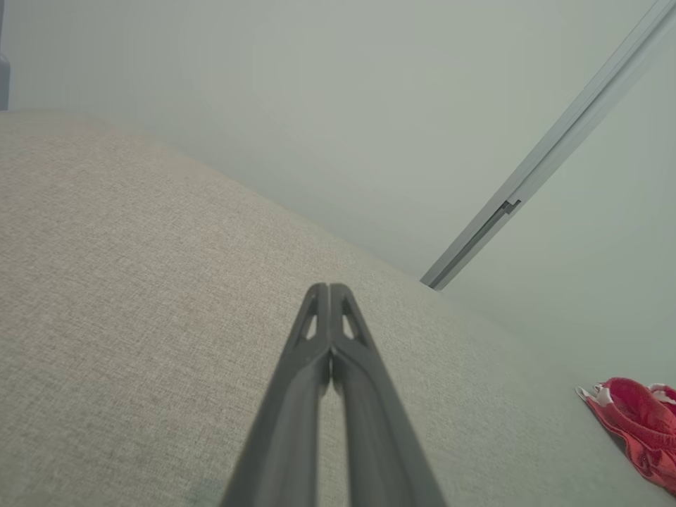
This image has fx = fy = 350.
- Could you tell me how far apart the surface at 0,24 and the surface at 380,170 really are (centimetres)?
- Roughly 71.2 centimetres.
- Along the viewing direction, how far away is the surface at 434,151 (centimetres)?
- Roughly 64.6 centimetres.
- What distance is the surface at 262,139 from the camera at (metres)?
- Roughly 0.645 metres.
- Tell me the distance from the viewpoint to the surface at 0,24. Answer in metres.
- Roughly 0.546 metres.
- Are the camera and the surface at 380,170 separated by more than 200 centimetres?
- No.
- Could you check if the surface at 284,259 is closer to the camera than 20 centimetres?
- No.
